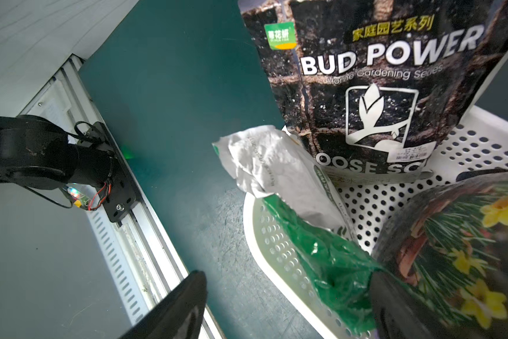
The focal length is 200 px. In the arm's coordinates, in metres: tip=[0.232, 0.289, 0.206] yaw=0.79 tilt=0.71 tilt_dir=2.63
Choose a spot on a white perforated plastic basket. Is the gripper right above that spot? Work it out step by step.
White perforated plastic basket: at (485, 143)
Where the gripper would land: (315, 240)
Offset right in the picture ≈ 0.178 m
Offset up in the picture ≈ 0.099 m
Picture right, in the arm's axes = (cos(yaw), sin(yaw)) = (cos(0.79), sin(0.79)) = (0.704, 0.710)
Picture up, in the arm's axes = (-sin(yaw), cos(yaw)) = (-0.710, 0.704)
Move = offset right × picture right + offset up × picture up = 0.178 × (0.704, 0.710) + 0.099 × (-0.710, 0.704) = (0.055, 0.196) m
Target = tip + move = (0.232, 0.289) + (0.055, 0.196) = (0.287, 0.485) m
Distance to move = √(0.055² + 0.196²) = 0.204 m
Lined up (within 0.02 m)? 0.204 ≥ 0.02, so no
